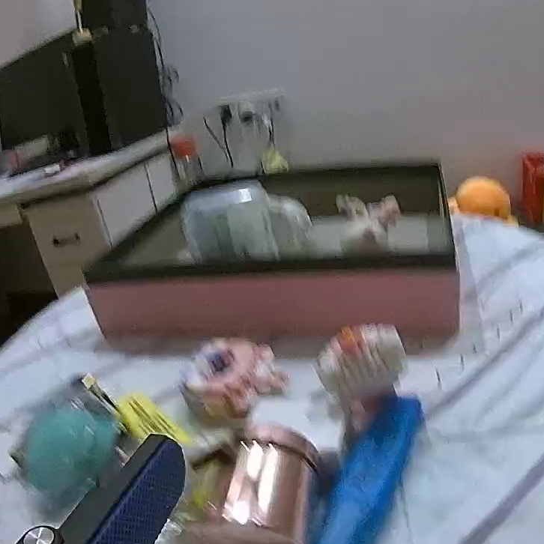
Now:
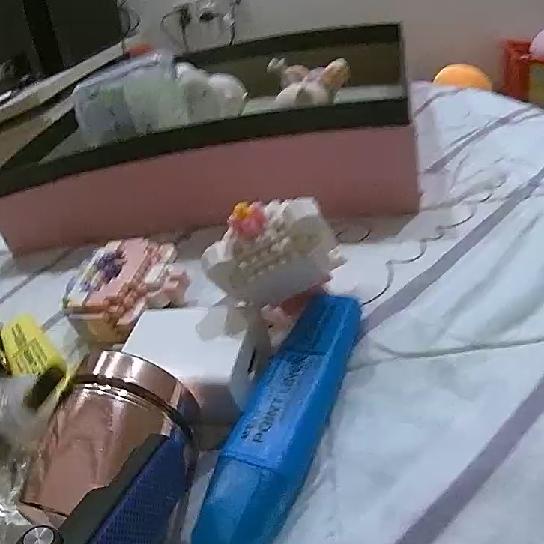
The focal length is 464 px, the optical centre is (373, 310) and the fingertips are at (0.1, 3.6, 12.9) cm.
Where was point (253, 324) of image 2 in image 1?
[347, 413]
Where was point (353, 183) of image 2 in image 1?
[411, 311]
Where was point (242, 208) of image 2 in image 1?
[346, 332]
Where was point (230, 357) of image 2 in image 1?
[335, 434]
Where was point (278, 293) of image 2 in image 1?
[365, 392]
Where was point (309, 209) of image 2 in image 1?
[393, 336]
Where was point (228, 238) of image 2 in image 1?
[335, 353]
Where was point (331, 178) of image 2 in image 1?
[395, 307]
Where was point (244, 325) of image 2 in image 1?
[342, 414]
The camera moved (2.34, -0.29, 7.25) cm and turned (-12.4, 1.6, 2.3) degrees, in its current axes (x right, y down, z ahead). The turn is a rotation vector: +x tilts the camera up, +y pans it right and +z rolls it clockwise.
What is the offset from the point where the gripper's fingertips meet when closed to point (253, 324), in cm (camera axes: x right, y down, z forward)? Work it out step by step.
Same point in image 1: (347, 413)
Lens distortion: small
Without the rotation = (347, 413) rotated by (12.4, -1.6, -2.3) degrees = (337, 312)
Disparity in x = 337 - 253 = 84 px
Pixels from centre = 337 - 373 = -36 px
Depth = (focal length * move right - pixels from centre * move ahead) / disparity = (464 * 2.34 - (-36) * 7.25) / 84 = (1085.76 - (-261)) / 84 = 1346.76 / 84 = 16.0 cm
Right of the camera = (x - centre x) * depth / focal length = (253 - 373) * 16.0 / 464 = -4.1 cm
Down from the camera = (y - centre y) * depth / focal length = (324 - 310) * 16.0 / 464 = 0.5 cm
From the fingertips = (right, down, depth) - fingertips = (-4.1, 0.5, 16.0) - (0.1, 3.6, 12.9) = (-4.2, -3.1, 3.1) cm
Would closing now pinch that exact spot? no
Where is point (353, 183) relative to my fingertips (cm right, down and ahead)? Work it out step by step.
Same point in image 1: (411, 311)
Lens distortion: small
Without the rotation = (411, 311) rotated by (12.4, -1.6, -2.3) degrees = (397, 208)
Disparity in x = 397 - 353 = 44 px
Pixels from centre = 397 - 373 = 24 px
Depth = (focal length * move right - pixels from centre * move ahead) / disparity = (464 * 2.34 - 24 * 7.25) / 44 = (1085.76 - 174) / 44 = 911.76 / 44 = 20.7 cm
Right of the camera: about -0.9 cm
Down from the camera: about -5.9 cm
From the fingertips = (right, down, depth) - fingertips = (-0.9, -5.9, 20.7) - (0.1, 3.6, 12.9) = (-1.0, -9.5, 7.8) cm
Would closing now pinch that exact spot? no
